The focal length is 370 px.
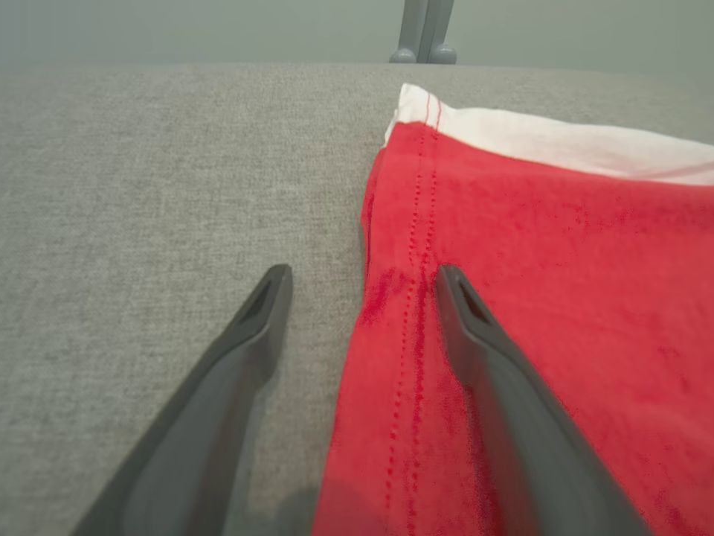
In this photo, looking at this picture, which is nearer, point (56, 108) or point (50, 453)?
point (50, 453)

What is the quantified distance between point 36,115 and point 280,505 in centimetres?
21.0

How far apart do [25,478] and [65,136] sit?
145mm

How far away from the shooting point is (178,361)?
0.101m

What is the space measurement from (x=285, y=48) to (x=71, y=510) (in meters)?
0.524

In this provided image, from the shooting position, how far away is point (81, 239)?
124 mm

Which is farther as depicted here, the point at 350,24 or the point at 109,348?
the point at 350,24

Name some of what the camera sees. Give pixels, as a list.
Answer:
- garment (584,297)

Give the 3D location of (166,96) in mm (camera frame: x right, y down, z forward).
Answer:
(-99, -89, 183)

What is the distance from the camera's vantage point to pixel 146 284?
115mm

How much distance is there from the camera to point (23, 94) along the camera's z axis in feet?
0.588

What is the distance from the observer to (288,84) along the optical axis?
0.644 feet

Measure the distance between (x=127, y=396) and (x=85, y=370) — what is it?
16 mm

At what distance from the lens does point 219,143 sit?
0.161 meters

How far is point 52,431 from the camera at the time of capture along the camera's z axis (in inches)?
3.49

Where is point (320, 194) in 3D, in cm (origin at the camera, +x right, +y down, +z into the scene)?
(-1.4, -3.0, 14.4)

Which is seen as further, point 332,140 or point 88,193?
point 332,140

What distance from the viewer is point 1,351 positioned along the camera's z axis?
99mm
